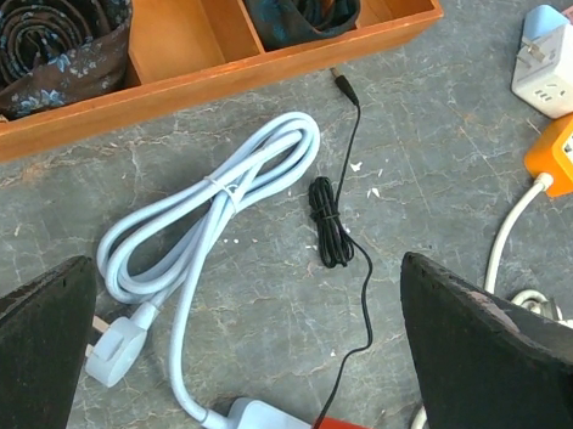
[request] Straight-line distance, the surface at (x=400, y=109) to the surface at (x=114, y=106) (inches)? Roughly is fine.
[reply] Roughly 10 inches.
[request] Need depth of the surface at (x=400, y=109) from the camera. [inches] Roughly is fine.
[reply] Roughly 18 inches.
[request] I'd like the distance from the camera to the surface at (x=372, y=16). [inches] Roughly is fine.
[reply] Roughly 18 inches.
